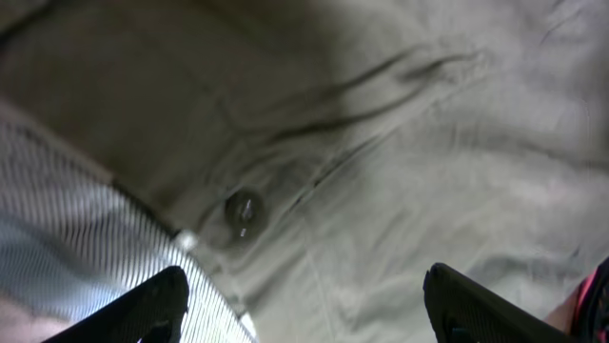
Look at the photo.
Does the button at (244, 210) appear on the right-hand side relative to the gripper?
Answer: No
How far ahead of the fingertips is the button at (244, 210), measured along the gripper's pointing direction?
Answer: About 3.6 centimeters
